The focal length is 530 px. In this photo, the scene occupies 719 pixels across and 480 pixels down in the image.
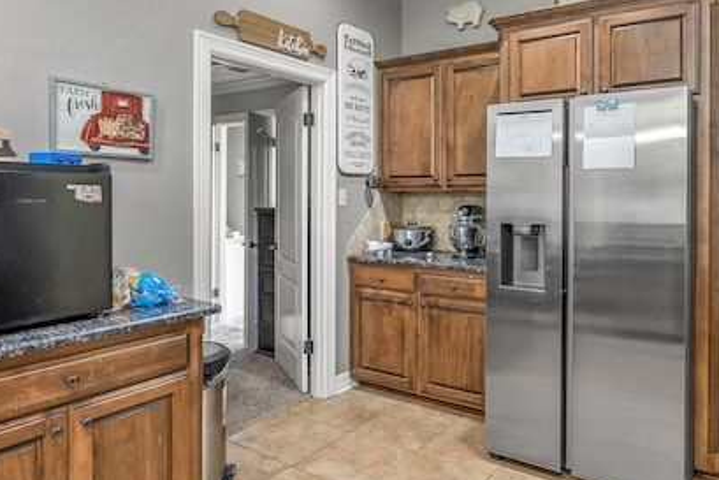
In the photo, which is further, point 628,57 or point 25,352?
point 628,57

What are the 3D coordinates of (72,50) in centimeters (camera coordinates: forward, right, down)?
(227, -113, -77)

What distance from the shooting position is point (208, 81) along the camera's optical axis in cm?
272

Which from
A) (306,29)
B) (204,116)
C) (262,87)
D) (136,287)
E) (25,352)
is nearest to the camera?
(25,352)

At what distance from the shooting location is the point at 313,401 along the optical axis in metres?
3.55

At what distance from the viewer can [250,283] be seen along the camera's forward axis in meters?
4.80

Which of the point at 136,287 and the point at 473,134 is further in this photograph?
the point at 473,134

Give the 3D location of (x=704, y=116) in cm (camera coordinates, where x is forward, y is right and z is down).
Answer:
(212, 154, -55)

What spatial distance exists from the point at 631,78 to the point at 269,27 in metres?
1.95

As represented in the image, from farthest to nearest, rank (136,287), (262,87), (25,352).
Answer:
(262,87) → (136,287) → (25,352)

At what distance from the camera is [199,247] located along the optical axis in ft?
8.89

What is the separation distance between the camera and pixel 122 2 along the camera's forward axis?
2.40 meters

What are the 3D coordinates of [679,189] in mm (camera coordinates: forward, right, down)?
(2035, 1347, -213)

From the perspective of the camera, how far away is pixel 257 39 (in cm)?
291

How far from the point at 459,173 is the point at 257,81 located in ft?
7.42

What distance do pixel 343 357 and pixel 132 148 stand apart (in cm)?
194

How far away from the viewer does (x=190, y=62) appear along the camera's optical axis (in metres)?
2.64

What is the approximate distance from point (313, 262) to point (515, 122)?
1.67m

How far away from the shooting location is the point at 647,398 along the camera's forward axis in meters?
2.18

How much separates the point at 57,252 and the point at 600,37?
7.99 feet

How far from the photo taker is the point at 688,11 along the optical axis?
84.7 inches

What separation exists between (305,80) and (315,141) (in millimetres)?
395

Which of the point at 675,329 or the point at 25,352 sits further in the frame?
the point at 675,329
